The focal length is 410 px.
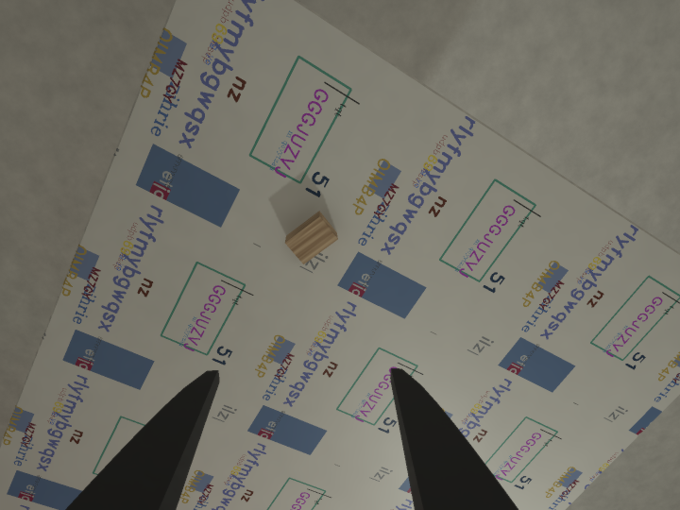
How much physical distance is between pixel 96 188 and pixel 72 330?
80.2 cm

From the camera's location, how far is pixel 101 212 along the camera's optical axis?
377 mm

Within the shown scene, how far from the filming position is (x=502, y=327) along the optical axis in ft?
1.47

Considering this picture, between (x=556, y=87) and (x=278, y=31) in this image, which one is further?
(x=556, y=87)

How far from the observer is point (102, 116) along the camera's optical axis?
3.359ft

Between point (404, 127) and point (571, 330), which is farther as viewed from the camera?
point (571, 330)

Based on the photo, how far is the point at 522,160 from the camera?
15.15 inches

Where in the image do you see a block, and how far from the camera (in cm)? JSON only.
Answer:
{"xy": [311, 237], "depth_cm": 37.6}

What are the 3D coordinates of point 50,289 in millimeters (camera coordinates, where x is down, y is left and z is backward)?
(98, 820, -1173)

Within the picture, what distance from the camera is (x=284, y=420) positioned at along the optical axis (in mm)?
473

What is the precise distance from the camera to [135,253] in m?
0.39

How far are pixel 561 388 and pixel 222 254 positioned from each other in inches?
16.20

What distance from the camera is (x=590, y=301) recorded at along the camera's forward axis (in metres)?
0.44

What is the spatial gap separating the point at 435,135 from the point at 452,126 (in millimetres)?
17

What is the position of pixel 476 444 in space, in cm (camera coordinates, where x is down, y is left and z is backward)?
(23.1, -16.6, -50.4)

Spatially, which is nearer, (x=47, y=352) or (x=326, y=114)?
(x=326, y=114)

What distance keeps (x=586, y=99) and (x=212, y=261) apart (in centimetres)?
110.9

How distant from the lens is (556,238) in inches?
16.34
